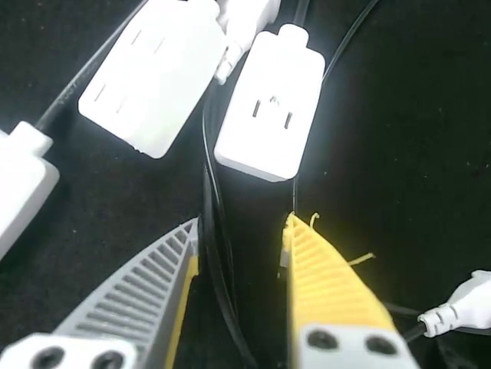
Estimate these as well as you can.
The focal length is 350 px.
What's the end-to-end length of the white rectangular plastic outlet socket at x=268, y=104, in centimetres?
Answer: ~5.9 cm
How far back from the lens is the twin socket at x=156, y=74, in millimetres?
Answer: ~117 mm
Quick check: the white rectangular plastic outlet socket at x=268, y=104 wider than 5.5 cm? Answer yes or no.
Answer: no
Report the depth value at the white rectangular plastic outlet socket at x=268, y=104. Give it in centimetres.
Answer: ~12.6 cm
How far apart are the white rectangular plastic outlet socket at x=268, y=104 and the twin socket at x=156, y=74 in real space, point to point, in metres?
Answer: ~0.040 m
